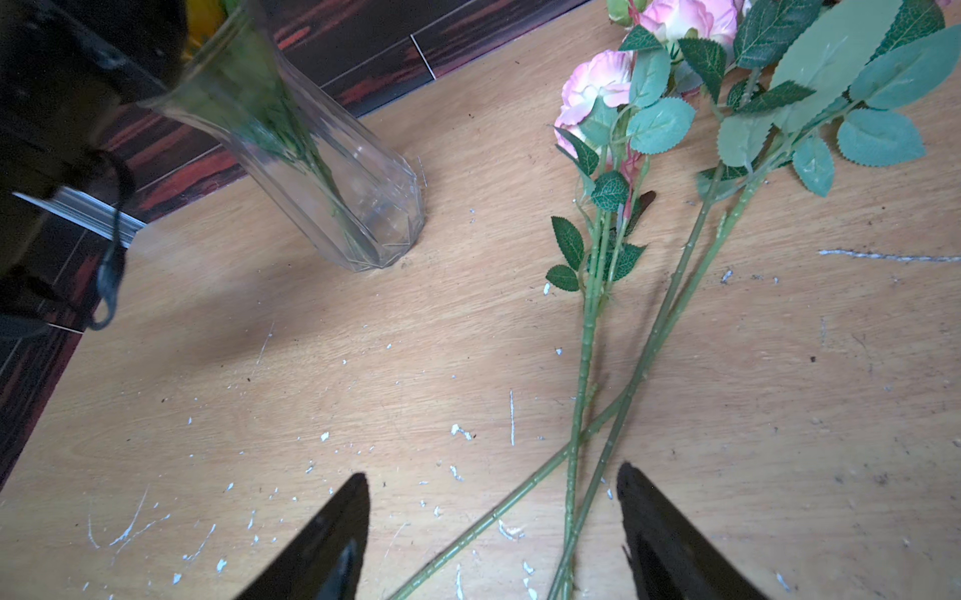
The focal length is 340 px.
The lateral and vertical move bringing the gripper in line with the vase at (342, 184) is 11.7 cm to the left and 4.4 cm up.
The approach depth from the fingertips to the vase at (342, 184) is about 21.1 cm.
